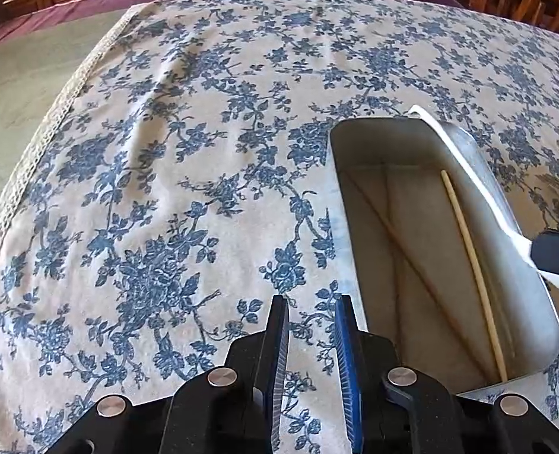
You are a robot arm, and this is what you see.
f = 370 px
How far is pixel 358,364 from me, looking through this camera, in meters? I'd say 0.088 meters.
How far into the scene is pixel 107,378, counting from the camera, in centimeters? It's roughly 20.9 centimeters from the lens.
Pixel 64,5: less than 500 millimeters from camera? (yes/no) No
